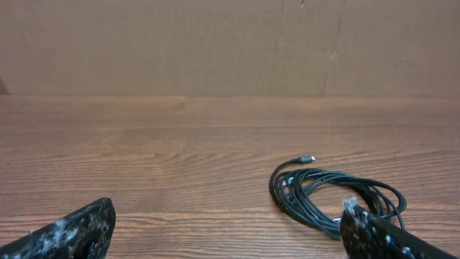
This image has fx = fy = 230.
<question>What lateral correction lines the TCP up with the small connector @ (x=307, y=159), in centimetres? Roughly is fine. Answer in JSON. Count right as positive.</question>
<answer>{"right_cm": 13}</answer>
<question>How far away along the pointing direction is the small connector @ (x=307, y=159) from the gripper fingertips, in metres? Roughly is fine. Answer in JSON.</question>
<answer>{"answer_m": 0.25}</answer>
